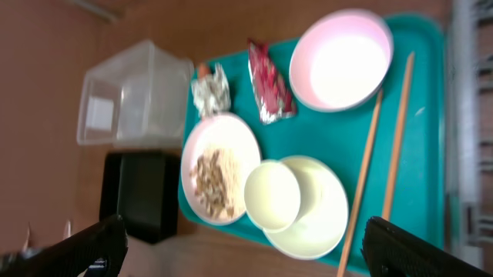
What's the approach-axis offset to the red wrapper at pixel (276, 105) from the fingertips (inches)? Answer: 10.6in
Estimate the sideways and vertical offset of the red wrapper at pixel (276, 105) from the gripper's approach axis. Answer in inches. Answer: 1.7in right, then 1.3in down
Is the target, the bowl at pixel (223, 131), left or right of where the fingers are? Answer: left
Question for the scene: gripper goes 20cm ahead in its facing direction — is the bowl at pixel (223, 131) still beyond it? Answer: yes
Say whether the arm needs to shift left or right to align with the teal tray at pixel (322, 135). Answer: right
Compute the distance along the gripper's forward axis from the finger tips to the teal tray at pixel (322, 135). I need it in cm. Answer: 24.0cm
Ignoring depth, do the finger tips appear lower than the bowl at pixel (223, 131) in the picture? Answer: yes
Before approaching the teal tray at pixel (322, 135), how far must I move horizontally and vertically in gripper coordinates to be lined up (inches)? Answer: 4.1in right, then 2.7in down
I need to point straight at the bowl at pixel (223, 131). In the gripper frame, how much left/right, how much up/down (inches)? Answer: 1.5in left, then 3.9in down
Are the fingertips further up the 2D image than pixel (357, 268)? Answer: yes
